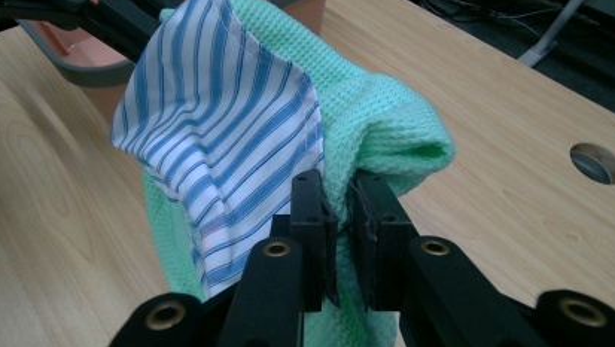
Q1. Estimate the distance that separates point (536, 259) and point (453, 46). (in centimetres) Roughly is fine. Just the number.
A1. 27

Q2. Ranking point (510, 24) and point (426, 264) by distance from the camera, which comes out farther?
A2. point (510, 24)

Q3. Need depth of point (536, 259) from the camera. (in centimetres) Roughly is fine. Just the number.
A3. 26

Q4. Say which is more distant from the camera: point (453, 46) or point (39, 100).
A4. point (453, 46)

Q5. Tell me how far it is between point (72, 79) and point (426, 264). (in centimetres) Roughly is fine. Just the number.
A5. 27

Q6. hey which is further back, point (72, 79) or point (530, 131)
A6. point (530, 131)

